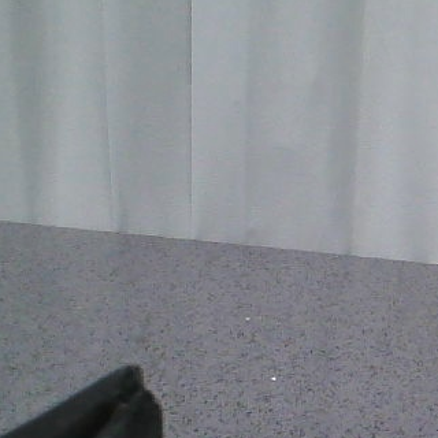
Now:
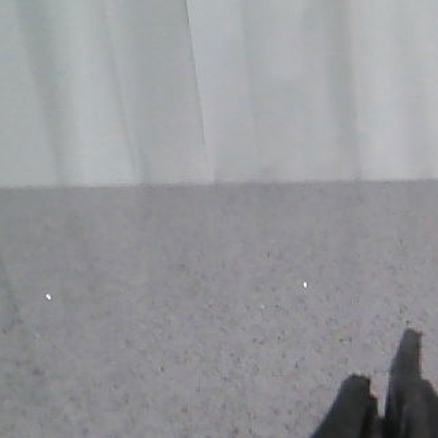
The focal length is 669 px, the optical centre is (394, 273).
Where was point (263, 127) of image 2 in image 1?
[254, 190]
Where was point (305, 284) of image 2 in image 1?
[275, 378]
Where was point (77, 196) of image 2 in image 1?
[45, 237]
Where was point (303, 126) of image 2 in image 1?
[297, 193]
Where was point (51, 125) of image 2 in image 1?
[29, 159]
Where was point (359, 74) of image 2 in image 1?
[362, 148]
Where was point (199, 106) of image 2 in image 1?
[189, 159]
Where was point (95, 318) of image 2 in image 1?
[32, 395]
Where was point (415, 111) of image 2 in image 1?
[416, 192]
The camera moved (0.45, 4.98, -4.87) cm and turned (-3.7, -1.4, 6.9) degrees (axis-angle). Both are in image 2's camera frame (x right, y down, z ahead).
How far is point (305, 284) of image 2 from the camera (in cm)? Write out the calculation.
Match in image 1: (275, 378)
Lens distortion: small
With the camera's turn undone = (275, 378) rotated by (3.7, 1.4, -6.9) degrees = (303, 346)
Parallax in y = 346 - 284 = 62 px
Pixels from centre = 346 - 273 = 73 px
Depth = (focal length * move down - pixels from centre * move ahead) / parallax = (669 * 4.98 - 73 * (-4.87)) / 62 = (3331.62 - (-355.51)) / 62 = 3687.13 / 62 = 59.5 cm
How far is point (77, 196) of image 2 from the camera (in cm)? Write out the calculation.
Match in image 1: (45, 237)
Lens distortion: small
With the camera's turn undone = (45, 237) rotated by (3.7, 1.4, -6.9) degrees = (60, 235)
Parallax in y = 235 - 196 = 39 px
Pixels from centre = 235 - 273 = -38 px
Depth = (focal length * move down - pixels from centre * move ahead) / parallax = (669 * 4.98 - (-38) * (-4.87)) / 39 = (3331.62 - 185.06) / 39 = 3146.56 / 39 = 80.7 cm
